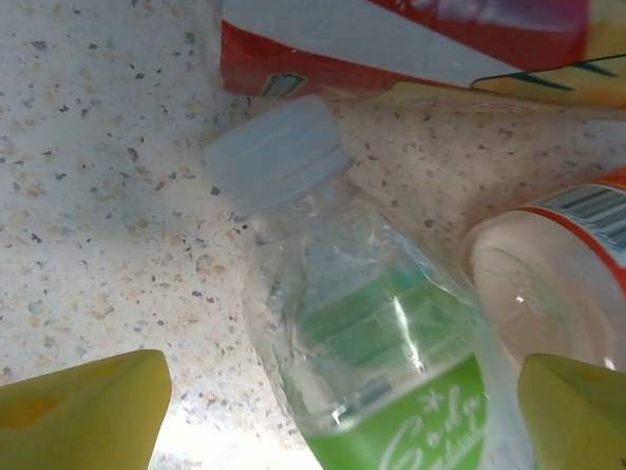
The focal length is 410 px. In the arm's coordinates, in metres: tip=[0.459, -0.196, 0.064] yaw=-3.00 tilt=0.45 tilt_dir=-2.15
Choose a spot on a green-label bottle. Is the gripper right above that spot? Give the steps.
Green-label bottle: pixel (348, 286)
Where the gripper would land: (343, 373)
Error right in the picture ≈ 0.001 m
Error up in the picture ≈ 0.021 m
Picture right, in the arm's axes = (cos(yaw), sin(yaw)) = (cos(-3.00), sin(-3.00)) = (-0.990, -0.141)
Picture up, in the arm's axes = (-sin(yaw), cos(yaw)) = (0.141, -0.990)
Move = error right × picture right + error up × picture up = 0.001 × (-0.990, -0.141) + 0.021 × (0.141, -0.990) = (0.002, -0.021) m
Goal = tip + move = (0.459, -0.196) + (0.002, -0.021) = (0.461, -0.217) m
Distance to move = √(0.002² + (-0.021)²) = 0.021 m
Lined up (within 0.02 m)? 0.021 ≥ 0.02, so no
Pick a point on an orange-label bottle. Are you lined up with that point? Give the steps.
Orange-label bottle: pixel (591, 277)
Where the gripper would land: (343, 373)
Error right in the picture ≈ 0.059 m
Error up in the picture ≈ 0.020 m
Picture right, in the arm's axes = (cos(yaw), sin(yaw)) = (cos(-3.00), sin(-3.00)) = (-0.990, -0.141)
Picture up, in the arm's axes = (-sin(yaw), cos(yaw)) = (0.141, -0.990)
Move = error right × picture right + error up × picture up = 0.059 × (-0.990, -0.141) + 0.020 × (0.141, -0.990) = (-0.056, -0.028) m
Goal = tip + move = (0.459, -0.196) + (-0.056, -0.028) = (0.403, -0.224) m
Distance to move = √((-0.056)² + (-0.028)²) = 0.063 m
Lined up (within 0.02 m)? 0.063 ≥ 0.02, so no
